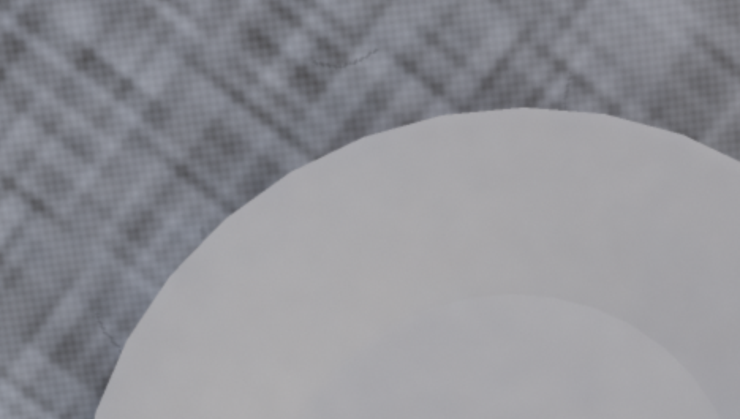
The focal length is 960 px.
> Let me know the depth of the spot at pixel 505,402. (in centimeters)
22.2
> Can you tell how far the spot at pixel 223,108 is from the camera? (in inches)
8.7
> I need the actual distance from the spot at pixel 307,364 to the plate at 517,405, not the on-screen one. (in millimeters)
50
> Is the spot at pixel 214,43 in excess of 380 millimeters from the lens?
no
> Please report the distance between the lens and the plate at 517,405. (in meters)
0.222
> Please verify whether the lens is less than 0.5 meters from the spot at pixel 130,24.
yes
